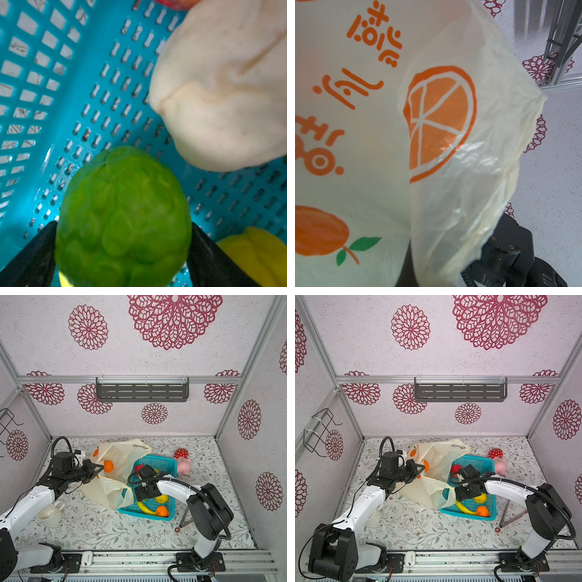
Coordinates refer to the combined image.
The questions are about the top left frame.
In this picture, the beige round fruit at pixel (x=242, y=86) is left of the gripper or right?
right

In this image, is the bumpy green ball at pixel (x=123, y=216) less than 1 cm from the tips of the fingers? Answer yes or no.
no

